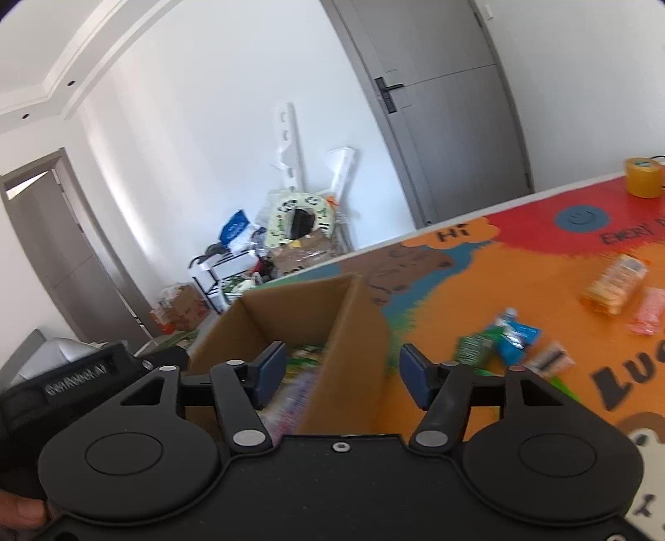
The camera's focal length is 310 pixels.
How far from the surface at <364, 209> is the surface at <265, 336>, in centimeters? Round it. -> 169 centimeters
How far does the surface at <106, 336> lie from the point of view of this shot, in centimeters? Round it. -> 213 centimeters
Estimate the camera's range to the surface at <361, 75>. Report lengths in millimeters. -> 1546 millimeters
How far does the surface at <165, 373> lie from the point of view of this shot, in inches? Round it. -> 3 inches
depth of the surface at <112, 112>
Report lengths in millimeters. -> 1727 millimeters
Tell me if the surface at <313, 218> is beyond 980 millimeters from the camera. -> Yep
